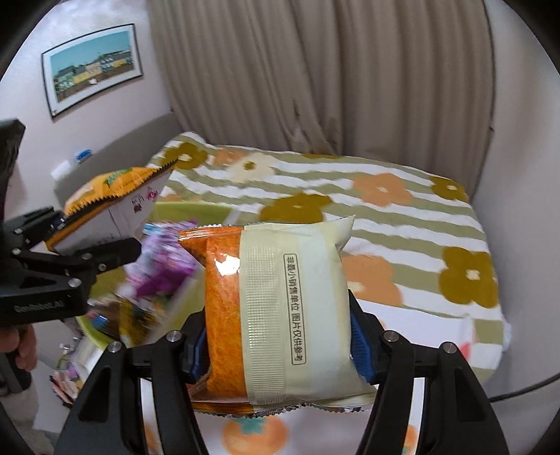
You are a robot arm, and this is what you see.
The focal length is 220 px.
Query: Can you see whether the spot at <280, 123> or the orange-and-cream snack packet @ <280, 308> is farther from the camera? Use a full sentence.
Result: Comparing the spot at <280, 123> with the orange-and-cream snack packet @ <280, 308>, the object at greater depth is the spot at <280, 123>.
